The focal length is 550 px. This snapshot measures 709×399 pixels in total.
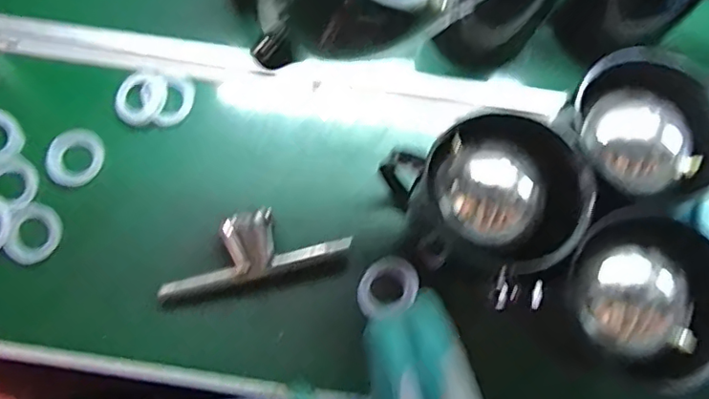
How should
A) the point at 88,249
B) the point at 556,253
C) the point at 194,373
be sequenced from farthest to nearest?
the point at 88,249
the point at 194,373
the point at 556,253

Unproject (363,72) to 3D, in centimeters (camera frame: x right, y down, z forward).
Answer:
(0.9, -15.0, 65.1)

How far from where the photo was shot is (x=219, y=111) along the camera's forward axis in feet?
2.052

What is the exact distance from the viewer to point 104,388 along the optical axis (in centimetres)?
60.1

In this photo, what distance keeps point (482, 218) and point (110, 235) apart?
0.410 m

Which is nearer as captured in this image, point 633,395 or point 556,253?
point 556,253

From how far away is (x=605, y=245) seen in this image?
446 millimetres

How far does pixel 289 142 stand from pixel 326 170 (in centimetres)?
5.5

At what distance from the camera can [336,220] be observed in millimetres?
628

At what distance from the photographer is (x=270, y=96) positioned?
2.078ft

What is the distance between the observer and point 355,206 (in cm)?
62.5

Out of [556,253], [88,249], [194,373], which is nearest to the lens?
[556,253]

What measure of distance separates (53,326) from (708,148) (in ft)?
2.152

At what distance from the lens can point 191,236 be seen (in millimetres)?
623

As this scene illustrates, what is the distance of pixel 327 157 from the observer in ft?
2.099

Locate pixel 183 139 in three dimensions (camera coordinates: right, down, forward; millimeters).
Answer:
(-198, -69, 623)

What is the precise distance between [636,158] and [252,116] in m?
0.391

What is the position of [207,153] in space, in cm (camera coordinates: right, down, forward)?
(-17.2, -5.4, 62.9)

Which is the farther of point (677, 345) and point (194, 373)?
point (194, 373)

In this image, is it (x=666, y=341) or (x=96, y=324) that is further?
(x=96, y=324)

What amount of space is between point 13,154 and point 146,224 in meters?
0.161

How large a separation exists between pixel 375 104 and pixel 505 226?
0.248m

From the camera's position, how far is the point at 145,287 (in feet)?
1.992
